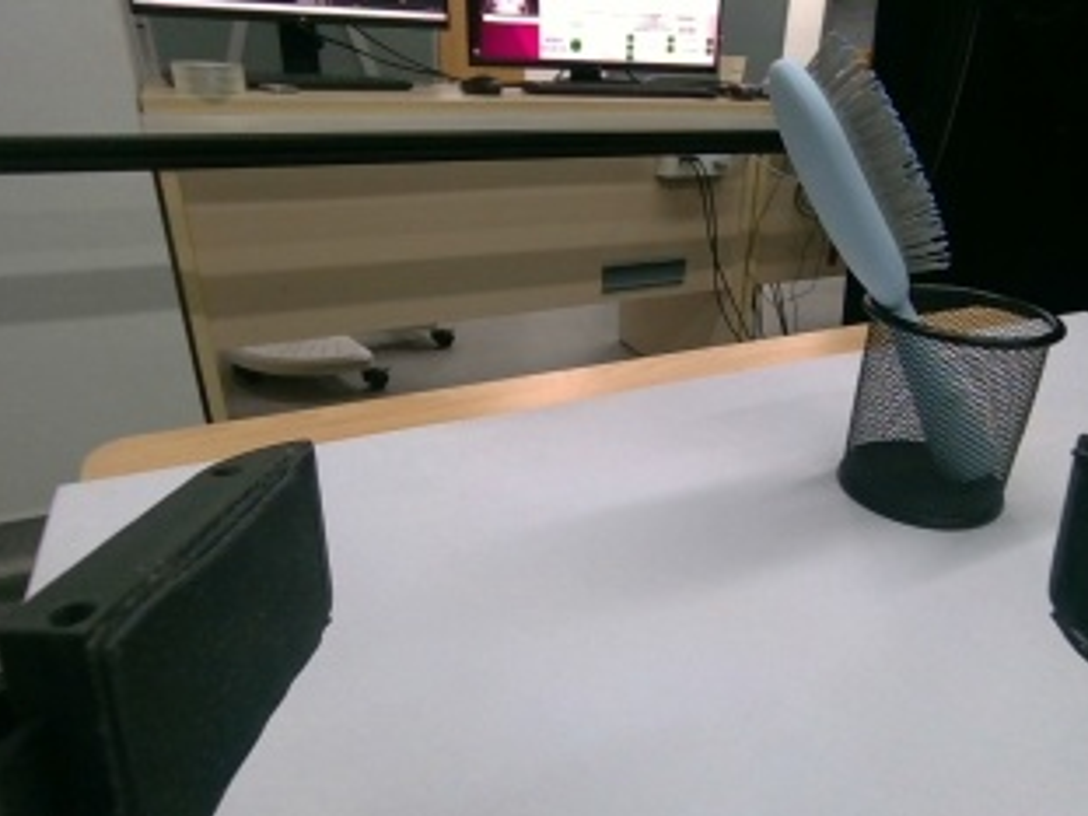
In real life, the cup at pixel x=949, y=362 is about 12.3 centimeters long.
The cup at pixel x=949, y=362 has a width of 7.7 centimeters.
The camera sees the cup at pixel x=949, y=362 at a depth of 33.1 centimeters.
